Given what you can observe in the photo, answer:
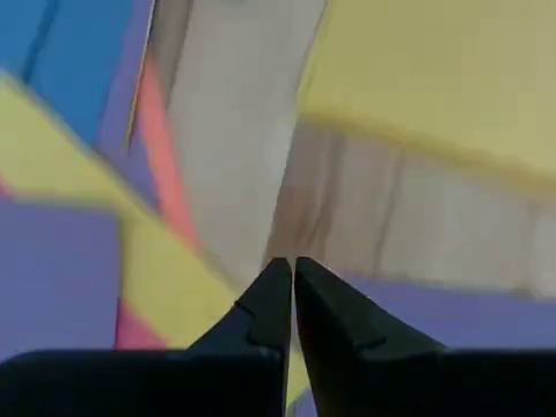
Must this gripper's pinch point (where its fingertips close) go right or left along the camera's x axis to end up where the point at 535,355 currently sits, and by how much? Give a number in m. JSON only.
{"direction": "right", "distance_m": 0.020}

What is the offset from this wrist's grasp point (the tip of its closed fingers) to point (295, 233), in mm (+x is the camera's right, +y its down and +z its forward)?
(4, -7, 88)

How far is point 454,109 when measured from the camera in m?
0.193

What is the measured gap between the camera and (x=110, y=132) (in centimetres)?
19.3

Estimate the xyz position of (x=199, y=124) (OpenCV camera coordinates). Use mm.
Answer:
(-41, -44, 195)

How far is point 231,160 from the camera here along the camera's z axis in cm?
19.6

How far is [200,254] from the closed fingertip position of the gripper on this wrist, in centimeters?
9.9

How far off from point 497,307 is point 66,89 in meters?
0.253

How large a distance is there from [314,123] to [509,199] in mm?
107

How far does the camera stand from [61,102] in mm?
192

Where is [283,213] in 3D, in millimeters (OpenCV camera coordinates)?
(2, 3, 197)

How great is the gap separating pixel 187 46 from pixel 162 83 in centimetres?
2.3

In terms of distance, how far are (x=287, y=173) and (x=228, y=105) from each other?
47mm

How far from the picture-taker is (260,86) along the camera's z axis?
0.194 metres

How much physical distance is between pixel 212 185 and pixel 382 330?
0.146m

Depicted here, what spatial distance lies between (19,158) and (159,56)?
0.302 feet

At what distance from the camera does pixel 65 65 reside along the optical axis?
0.191 meters

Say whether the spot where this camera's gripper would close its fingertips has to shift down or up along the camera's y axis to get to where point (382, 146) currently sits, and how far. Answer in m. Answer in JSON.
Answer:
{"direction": "up", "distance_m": 0.052}

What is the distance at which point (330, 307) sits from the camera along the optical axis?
0.239 feet

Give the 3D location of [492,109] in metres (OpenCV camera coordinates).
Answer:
(0.108, -0.050, 0.193)

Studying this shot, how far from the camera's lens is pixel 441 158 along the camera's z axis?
194mm

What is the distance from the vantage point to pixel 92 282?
194 millimetres
